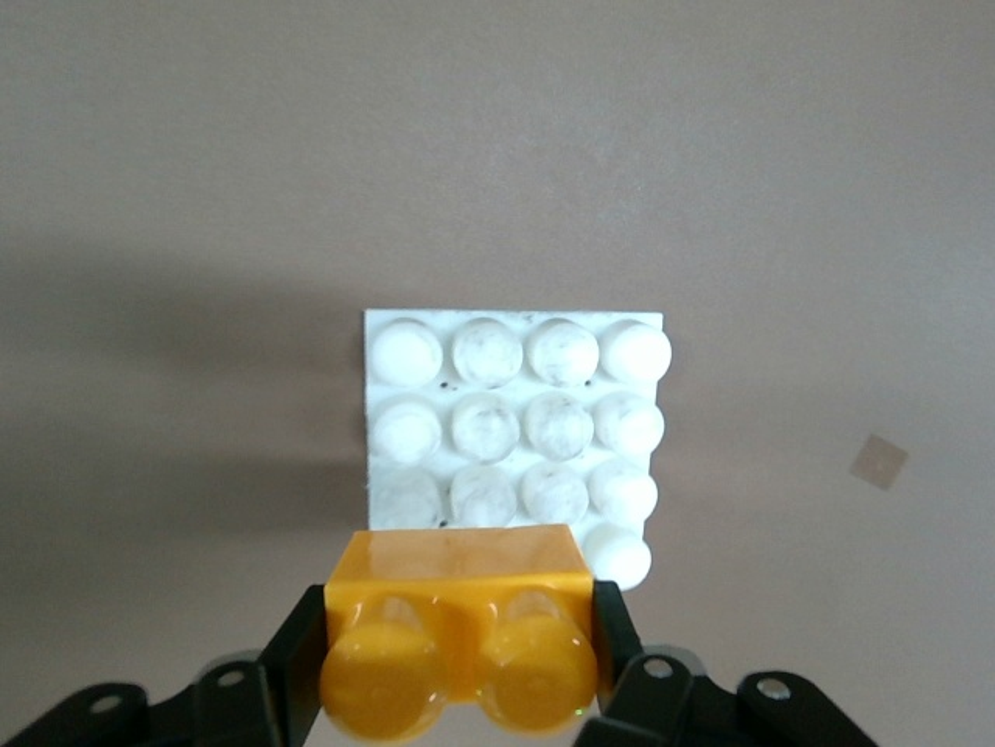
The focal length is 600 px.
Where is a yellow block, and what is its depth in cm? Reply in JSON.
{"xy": [443, 615], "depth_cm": 13.6}
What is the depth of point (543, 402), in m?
0.253
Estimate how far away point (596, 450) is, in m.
0.267
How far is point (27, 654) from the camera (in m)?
0.252
